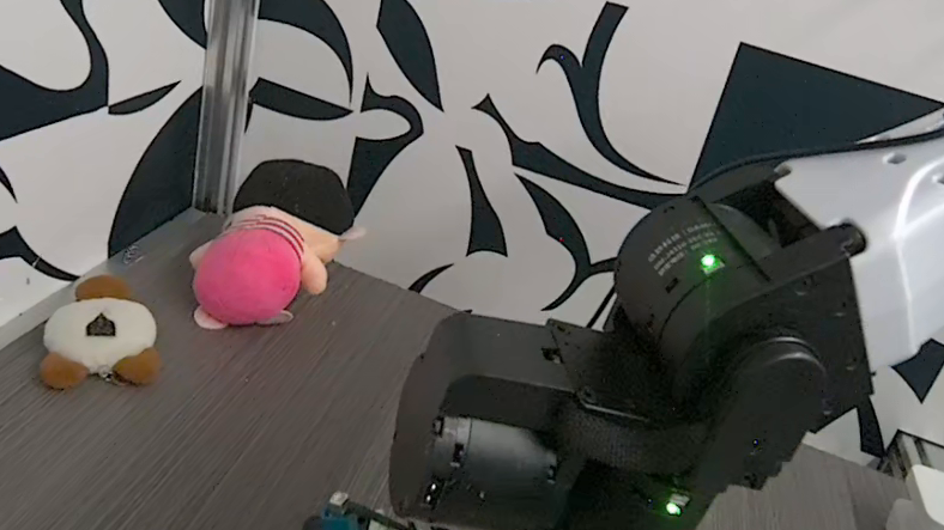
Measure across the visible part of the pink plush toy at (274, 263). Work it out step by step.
True size ≈ 11.3 cm
Opposite edges: (196, 271), (330, 259)
Size in the image = √((330 − 196)² + (271 − 259)²) = 135 px
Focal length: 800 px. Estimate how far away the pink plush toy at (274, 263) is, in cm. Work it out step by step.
Distance = focal length × true size / size in the image = 800 × 11.3 / 135 = 67.0 cm
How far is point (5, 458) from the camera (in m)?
0.509
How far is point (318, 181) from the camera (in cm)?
75.7
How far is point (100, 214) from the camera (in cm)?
73.4
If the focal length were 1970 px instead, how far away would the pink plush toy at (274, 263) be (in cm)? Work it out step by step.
Distance = focal length × true size / size in the image = 1970 × 11.3 / 135 = 164.9 cm
